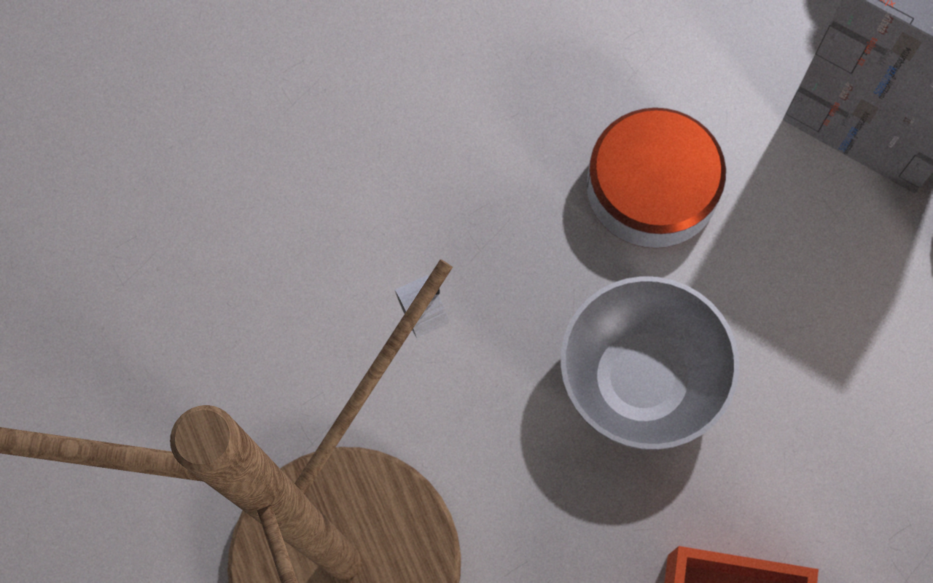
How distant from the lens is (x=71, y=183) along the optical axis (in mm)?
844

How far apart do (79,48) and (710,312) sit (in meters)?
0.457

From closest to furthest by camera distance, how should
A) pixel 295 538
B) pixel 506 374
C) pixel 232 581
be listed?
pixel 295 538 < pixel 232 581 < pixel 506 374

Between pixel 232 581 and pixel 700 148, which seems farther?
pixel 700 148

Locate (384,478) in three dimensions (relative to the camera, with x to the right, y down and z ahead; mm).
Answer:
(-49, 111, 768)

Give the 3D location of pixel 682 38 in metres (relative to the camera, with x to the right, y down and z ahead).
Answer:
(0.145, -0.169, 0.866)

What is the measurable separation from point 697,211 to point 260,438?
0.302 metres

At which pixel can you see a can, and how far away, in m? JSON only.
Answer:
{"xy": [655, 177], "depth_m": 0.799}

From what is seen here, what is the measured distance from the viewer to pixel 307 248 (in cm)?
82.7

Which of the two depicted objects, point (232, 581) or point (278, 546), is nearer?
point (278, 546)

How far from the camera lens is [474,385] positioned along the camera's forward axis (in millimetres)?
798

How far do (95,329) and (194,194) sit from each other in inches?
4.23

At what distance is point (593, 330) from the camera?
0.789 m

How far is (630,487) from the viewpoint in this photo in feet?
2.548

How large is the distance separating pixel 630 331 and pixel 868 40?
0.725 ft

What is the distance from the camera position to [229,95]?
0.861 meters

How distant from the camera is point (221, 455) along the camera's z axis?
0.390m

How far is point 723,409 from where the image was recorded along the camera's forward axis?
0.746 m
